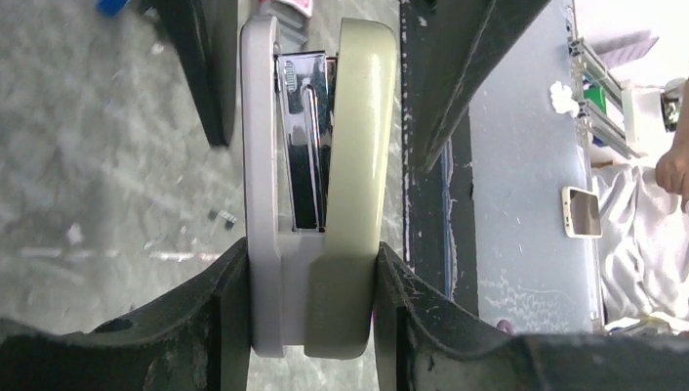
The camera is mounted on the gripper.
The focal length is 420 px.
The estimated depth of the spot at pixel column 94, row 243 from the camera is 20.4 centimetres.
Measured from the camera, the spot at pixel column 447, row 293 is 41.0 centimetres away.
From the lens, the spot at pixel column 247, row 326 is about 12.4 centimetres away.
